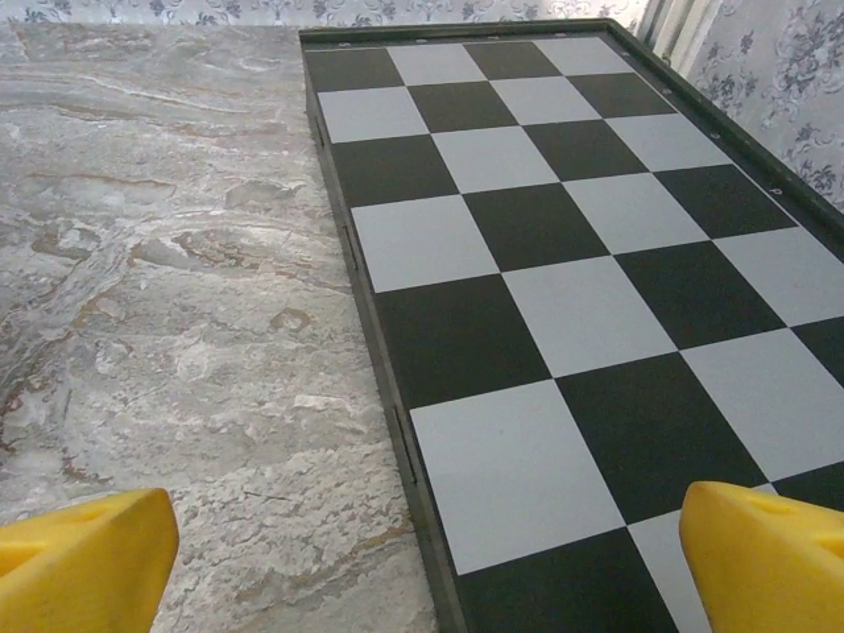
### What is the two-direction offset between the gripper axis and the chessboard @ [599, 282]? Round it.
2 inches to the right and 1 inch up

### What distance separates the chessboard @ [599, 282] from the camera? Round it.
about 6 inches

